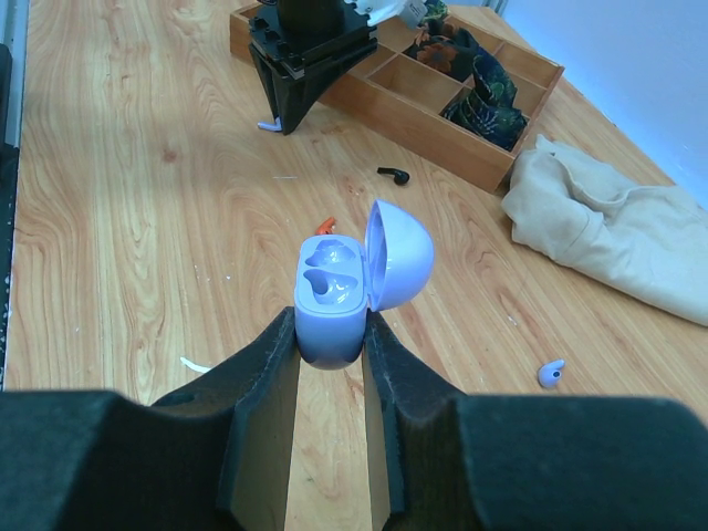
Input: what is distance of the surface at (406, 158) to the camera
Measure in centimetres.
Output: 45.8 centimetres
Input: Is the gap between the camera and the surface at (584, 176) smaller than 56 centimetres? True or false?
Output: true
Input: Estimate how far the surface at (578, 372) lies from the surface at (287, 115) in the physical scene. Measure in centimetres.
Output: 33.9 centimetres
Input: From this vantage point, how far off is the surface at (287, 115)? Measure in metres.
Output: 0.411 metres
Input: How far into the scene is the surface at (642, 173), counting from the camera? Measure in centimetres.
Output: 54.5 centimetres
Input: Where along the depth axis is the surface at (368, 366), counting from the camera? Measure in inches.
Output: 3.9 inches
